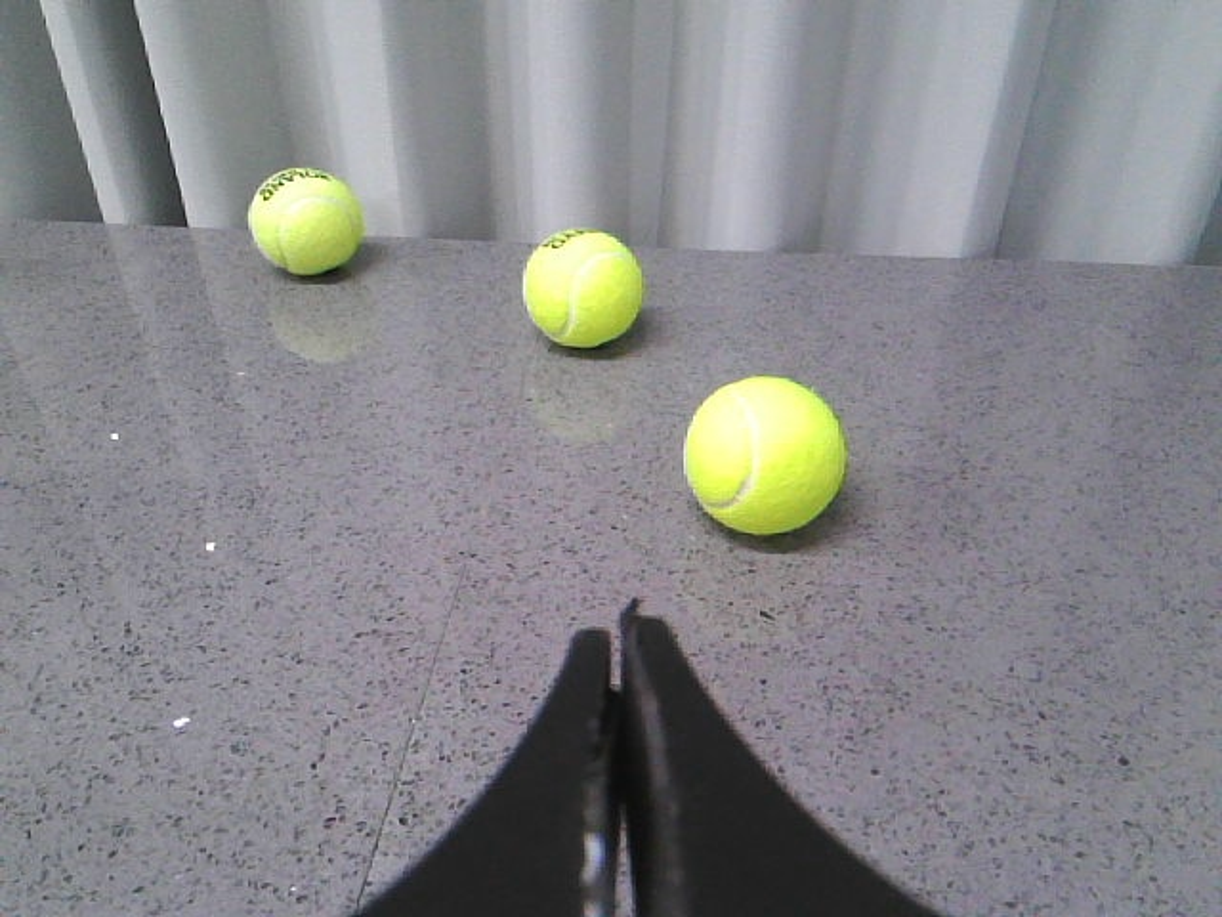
* **the tennis ball located at (766, 449) grip opening:** 0.066 meters
